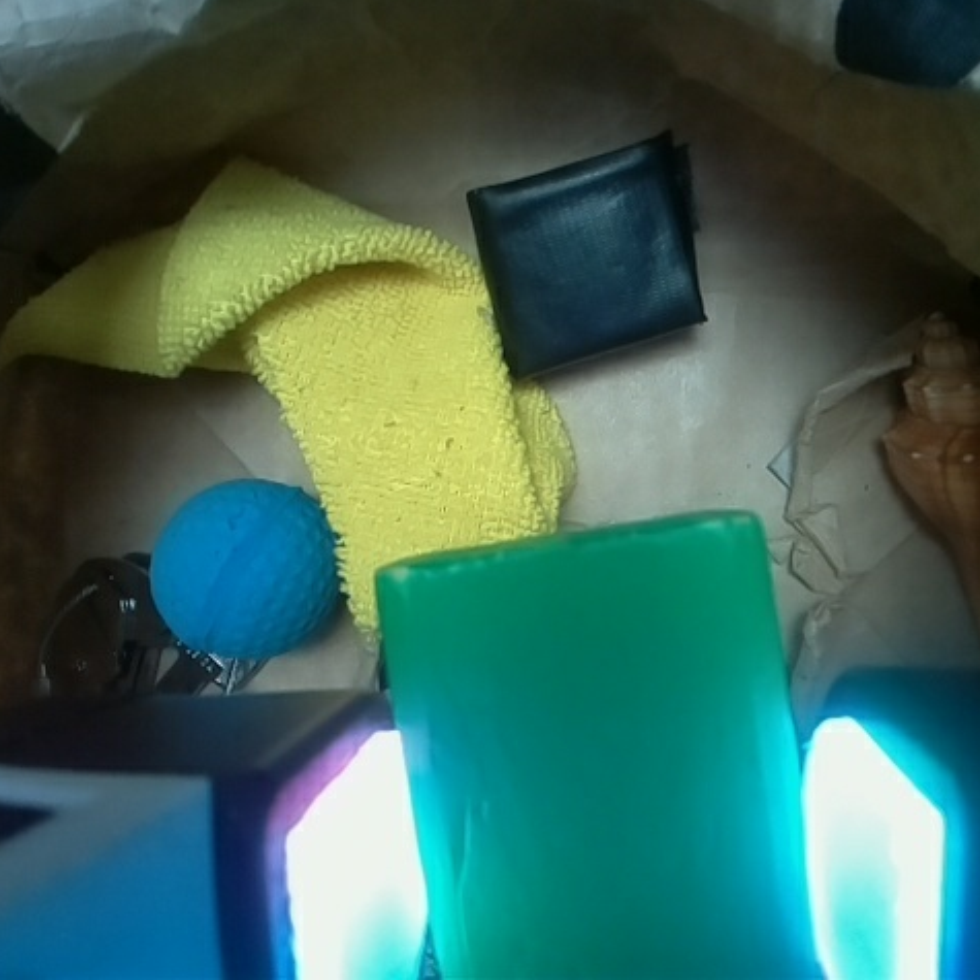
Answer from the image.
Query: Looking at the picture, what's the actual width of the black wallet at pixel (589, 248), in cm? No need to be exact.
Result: about 5 centimetres
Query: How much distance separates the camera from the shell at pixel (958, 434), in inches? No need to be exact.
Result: about 6 inches
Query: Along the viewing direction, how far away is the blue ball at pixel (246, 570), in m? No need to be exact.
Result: about 0.14 metres
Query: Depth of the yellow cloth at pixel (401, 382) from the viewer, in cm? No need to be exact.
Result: about 15 centimetres
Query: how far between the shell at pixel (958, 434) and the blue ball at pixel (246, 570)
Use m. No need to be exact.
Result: about 0.15 metres
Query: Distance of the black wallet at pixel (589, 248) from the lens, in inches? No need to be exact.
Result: about 6 inches
